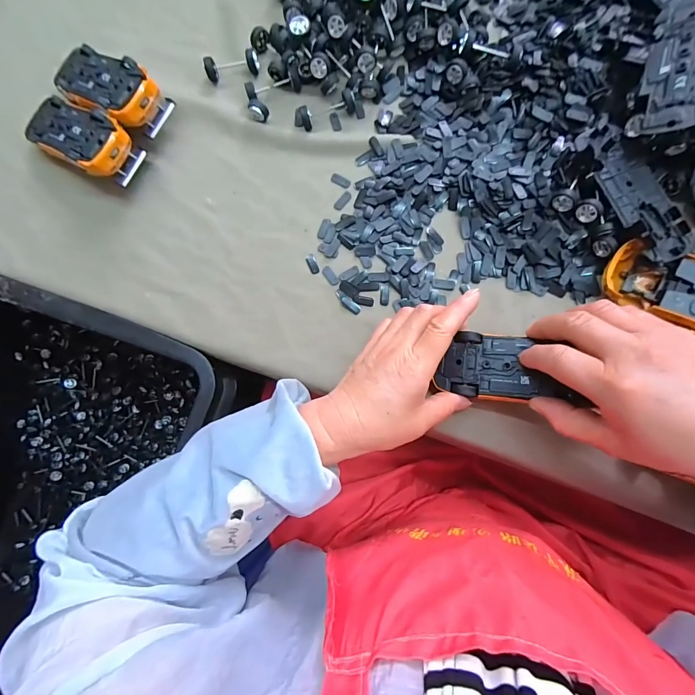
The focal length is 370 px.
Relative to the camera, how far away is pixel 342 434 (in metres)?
0.26

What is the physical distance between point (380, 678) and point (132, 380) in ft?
1.95

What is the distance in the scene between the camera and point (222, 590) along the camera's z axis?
0.952 ft

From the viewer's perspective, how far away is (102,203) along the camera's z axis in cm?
36.4

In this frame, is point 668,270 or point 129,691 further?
point 668,270

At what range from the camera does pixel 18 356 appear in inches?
24.36

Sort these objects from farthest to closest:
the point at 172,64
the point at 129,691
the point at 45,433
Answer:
the point at 45,433 > the point at 172,64 > the point at 129,691

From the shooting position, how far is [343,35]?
33.1cm

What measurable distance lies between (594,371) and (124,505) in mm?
323

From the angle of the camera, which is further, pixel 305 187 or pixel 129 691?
pixel 305 187

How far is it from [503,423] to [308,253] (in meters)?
0.23

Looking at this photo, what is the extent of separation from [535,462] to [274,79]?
42.7cm

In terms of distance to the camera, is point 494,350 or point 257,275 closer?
point 494,350

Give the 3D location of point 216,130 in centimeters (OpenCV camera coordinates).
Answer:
(-13.0, -21.6, 36.3)

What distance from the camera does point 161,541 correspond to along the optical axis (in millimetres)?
248

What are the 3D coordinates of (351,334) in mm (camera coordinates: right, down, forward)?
(3, -12, 332)

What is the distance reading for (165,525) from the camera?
24.9 cm

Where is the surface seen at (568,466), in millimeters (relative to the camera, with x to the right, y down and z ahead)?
(181, 97, 298)

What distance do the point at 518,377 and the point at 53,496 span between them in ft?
2.78

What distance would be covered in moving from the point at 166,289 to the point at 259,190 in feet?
0.43

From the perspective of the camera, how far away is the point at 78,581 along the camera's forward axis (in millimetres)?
235

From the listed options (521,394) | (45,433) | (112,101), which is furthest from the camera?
(45,433)

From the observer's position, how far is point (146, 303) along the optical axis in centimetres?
34.8
